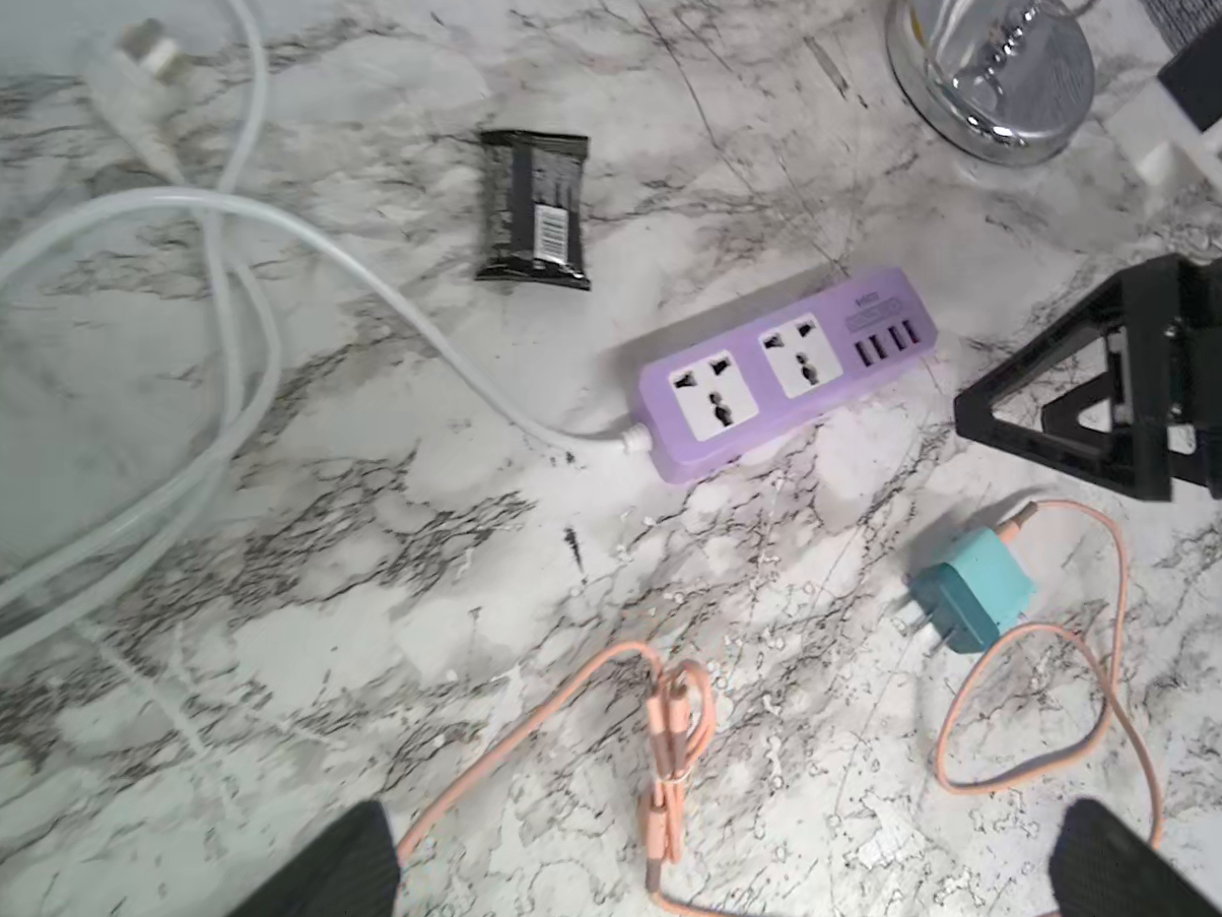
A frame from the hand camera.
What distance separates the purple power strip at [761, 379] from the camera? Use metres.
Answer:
0.316 m.
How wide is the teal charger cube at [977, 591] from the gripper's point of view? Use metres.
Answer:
0.049 m.
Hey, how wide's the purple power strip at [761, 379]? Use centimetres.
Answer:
5.1 cm.
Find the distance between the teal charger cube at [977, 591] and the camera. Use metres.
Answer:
0.318 m.
